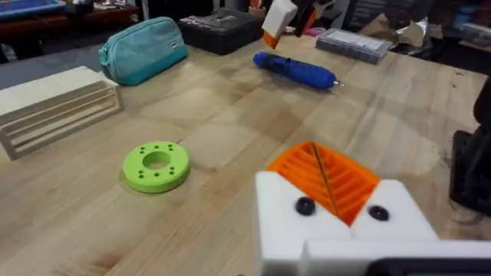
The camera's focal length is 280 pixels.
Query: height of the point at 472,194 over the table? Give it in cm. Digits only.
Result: 1.7
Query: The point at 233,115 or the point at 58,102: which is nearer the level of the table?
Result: point at 233,115
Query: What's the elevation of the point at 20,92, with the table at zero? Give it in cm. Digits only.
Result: 5.1
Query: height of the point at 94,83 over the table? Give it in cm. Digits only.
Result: 5.0
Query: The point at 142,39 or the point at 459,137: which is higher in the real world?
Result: point at 142,39
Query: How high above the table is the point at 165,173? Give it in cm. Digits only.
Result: 2.0
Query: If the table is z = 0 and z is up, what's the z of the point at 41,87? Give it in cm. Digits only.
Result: 5.2
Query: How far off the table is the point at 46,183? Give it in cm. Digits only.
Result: 0.0
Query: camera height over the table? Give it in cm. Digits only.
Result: 28.4
